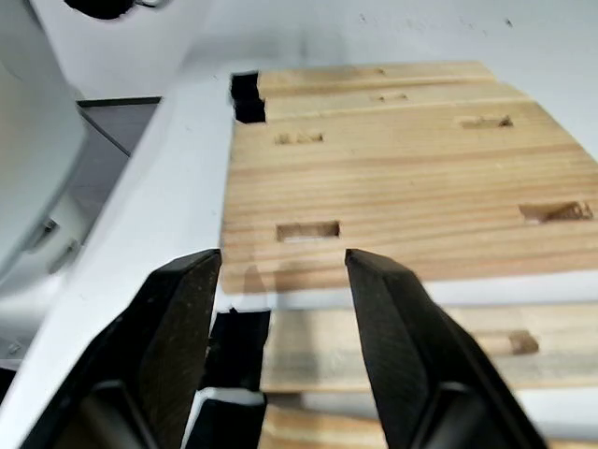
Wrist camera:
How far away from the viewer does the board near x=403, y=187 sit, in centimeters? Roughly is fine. Approximately 16 centimeters.
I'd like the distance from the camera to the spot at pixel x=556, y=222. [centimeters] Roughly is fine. Approximately 14 centimeters.
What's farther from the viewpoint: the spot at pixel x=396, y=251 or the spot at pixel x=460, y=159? The spot at pixel x=460, y=159.
